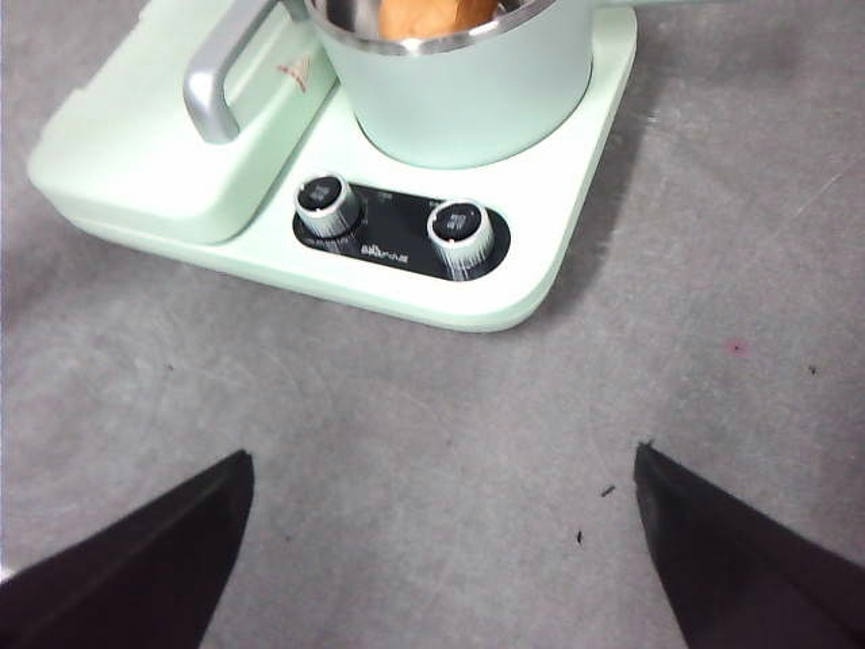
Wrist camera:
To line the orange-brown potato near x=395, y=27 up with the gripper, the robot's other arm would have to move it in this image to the right.
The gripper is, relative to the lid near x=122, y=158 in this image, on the right.
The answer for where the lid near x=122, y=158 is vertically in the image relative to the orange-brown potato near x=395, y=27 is down.
